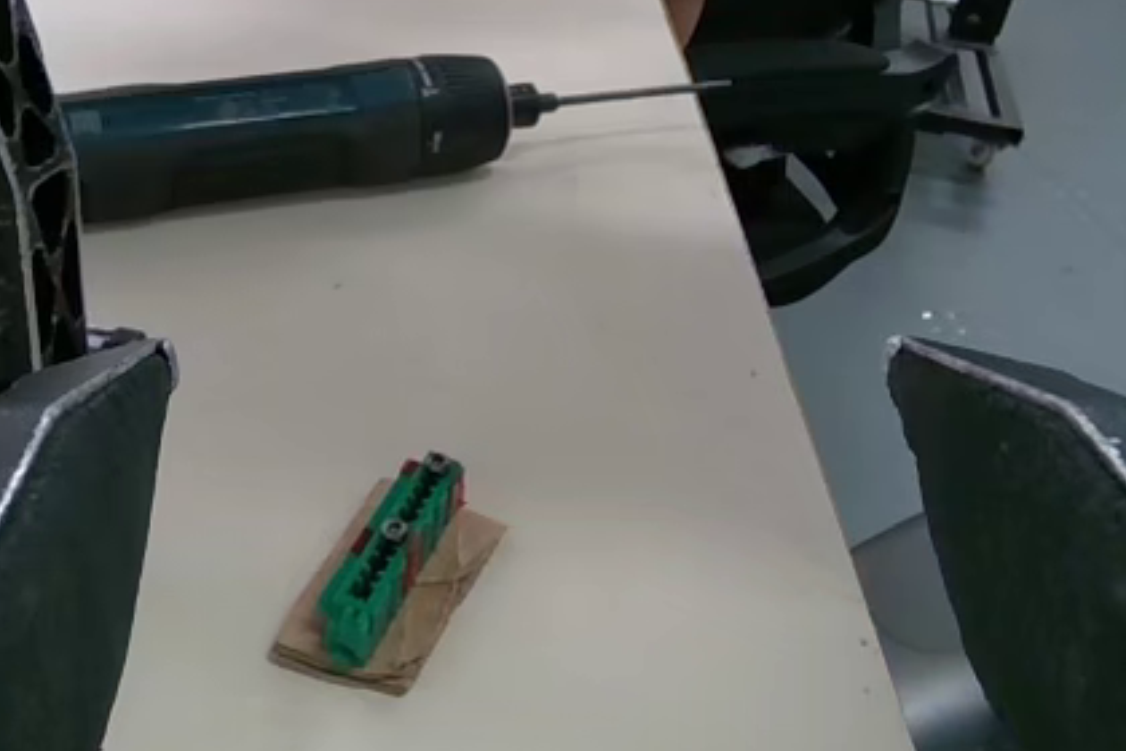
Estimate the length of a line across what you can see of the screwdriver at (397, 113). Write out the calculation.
True size ≈ 3.9 cm
Endpoints: (391, 62), (407, 181)
Apparent size = √((407 − 391)² + (181 − 62)²) = 120 px
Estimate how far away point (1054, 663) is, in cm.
7.3
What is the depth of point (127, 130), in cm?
30.6
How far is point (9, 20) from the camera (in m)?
0.138
